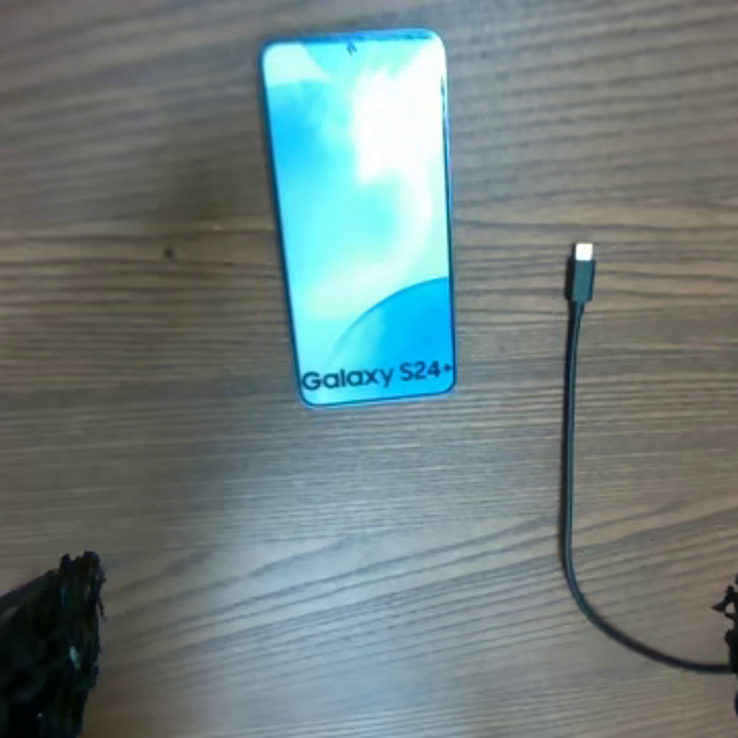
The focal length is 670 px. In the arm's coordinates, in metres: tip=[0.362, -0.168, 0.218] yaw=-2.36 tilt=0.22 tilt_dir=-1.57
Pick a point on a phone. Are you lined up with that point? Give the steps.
Phone: pixel (353, 83)
Where the gripper would land: (344, 305)
Offset right in the image ≈ 0.005 m
Offset up in the image ≈ 0.093 m
Image right, in the arm's axes = (cos(yaw), sin(yaw)) = (cos(-2.36), sin(-2.36)) = (-0.710, -0.704)
Image up, in the arm's axes = (-sin(yaw), cos(yaw)) = (0.704, -0.710)
Move = offset right * image right + offset up * image up = 0.005 * (-0.710, -0.704) + 0.093 * (0.704, -0.710) = (0.062, -0.070) m
Target = tip + move = (0.362, -0.168) + (0.062, -0.070) = (0.424, -0.238) m
Distance to move = sqrt(0.062^2 + (-0.070)^2) = 0.094 m
Lined up (within 0.02 m)? 0.094 >= 0.02, so no
